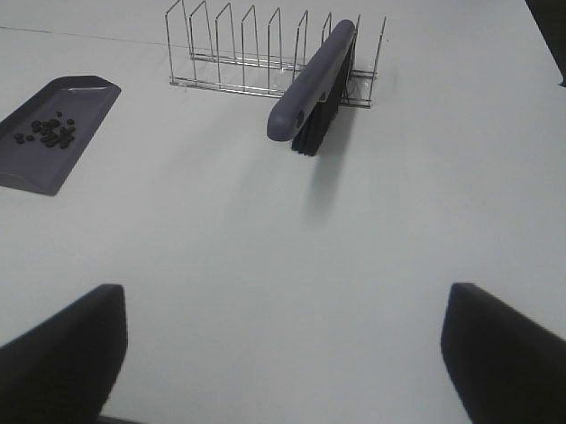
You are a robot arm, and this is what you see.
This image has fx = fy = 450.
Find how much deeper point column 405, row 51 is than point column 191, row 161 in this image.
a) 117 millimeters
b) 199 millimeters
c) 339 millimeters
b) 199 millimeters
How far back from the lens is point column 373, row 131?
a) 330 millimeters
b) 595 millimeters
b) 595 millimeters
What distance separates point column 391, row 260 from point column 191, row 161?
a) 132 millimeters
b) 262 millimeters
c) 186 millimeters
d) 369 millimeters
b) 262 millimeters
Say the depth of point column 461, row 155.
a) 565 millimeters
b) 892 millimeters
a) 565 millimeters
